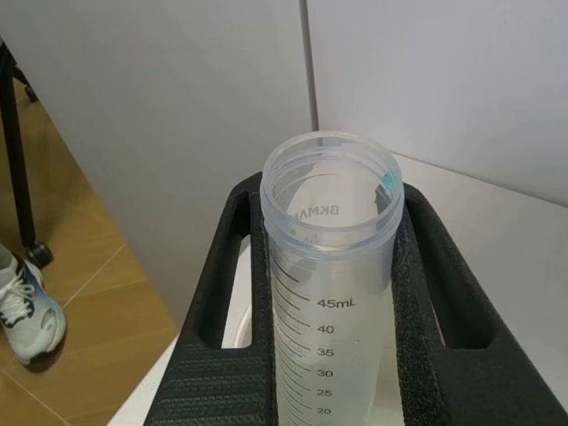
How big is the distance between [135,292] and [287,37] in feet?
3.412

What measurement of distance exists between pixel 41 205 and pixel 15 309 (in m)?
0.466

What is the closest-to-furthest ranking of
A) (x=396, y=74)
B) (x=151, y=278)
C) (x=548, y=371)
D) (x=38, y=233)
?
1. (x=548, y=371)
2. (x=396, y=74)
3. (x=151, y=278)
4. (x=38, y=233)

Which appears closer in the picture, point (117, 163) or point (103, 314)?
point (117, 163)

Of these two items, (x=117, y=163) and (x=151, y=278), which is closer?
(x=117, y=163)

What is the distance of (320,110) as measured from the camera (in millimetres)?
354

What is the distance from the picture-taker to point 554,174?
283 mm

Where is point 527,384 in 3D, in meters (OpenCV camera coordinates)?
(0.034, 0.024, 0.072)

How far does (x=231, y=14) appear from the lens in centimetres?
33.9

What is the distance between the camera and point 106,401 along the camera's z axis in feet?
3.540

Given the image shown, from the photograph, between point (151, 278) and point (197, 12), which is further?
point (151, 278)

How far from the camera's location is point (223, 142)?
0.470 meters

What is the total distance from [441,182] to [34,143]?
168.8 centimetres

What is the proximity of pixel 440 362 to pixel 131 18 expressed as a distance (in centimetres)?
41.0

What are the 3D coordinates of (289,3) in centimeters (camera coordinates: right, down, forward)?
(0.3, -12.4, 29.8)

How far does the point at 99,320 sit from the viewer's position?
1210 millimetres

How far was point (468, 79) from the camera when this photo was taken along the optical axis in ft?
0.883

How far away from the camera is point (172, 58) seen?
0.421 metres

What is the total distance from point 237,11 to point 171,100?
16.0cm

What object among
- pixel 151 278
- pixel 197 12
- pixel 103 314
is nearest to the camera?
pixel 197 12

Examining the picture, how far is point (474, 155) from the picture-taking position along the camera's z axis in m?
0.306

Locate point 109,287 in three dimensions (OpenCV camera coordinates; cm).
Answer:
(-43.5, 18.6, 126.7)

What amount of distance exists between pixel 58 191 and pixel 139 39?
4.077 ft
